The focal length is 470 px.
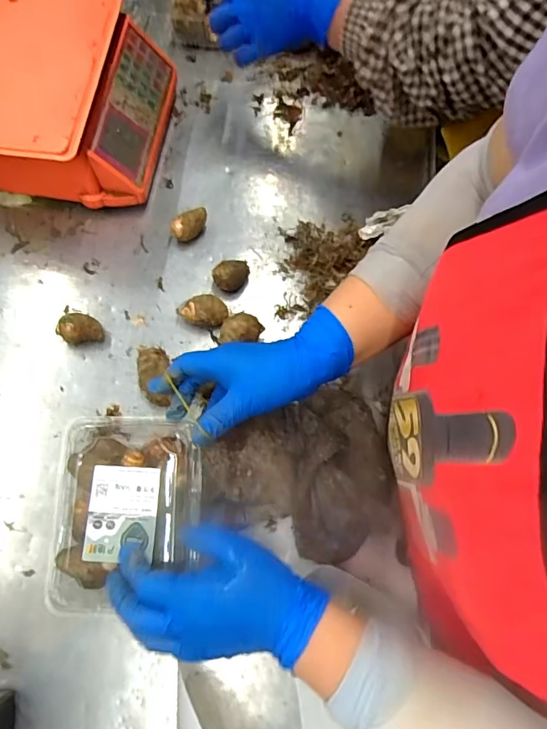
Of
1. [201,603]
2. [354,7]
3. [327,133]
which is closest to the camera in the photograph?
[201,603]

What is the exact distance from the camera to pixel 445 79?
0.469 meters

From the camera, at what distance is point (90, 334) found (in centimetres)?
51.4

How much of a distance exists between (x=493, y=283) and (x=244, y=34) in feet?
1.558

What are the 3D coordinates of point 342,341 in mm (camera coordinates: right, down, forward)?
(53, -19, 385)

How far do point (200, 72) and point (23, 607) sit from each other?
2.333ft

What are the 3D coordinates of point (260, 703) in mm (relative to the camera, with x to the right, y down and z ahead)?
(-15, 309, 434)

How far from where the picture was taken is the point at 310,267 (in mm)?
570

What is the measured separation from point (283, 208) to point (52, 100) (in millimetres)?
289

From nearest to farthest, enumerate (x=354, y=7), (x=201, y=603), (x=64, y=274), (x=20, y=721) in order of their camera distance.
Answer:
1. (x=201, y=603)
2. (x=20, y=721)
3. (x=354, y=7)
4. (x=64, y=274)

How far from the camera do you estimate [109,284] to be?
21.76 inches

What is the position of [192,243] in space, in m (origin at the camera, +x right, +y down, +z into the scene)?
(-0.104, -0.152, 0.575)

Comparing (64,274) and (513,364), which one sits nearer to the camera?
(513,364)

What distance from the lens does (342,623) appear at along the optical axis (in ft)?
1.075

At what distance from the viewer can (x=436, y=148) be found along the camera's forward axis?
643mm

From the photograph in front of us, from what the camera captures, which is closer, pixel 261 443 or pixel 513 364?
pixel 513 364

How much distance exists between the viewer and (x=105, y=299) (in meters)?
0.549

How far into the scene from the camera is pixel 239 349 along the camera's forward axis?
1.302ft

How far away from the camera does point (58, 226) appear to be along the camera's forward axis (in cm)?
56.7

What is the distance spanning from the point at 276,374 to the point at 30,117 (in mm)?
384

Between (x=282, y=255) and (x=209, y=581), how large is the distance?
15.01 inches

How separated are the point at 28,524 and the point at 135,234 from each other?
35.5 cm

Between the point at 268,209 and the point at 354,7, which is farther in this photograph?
the point at 268,209
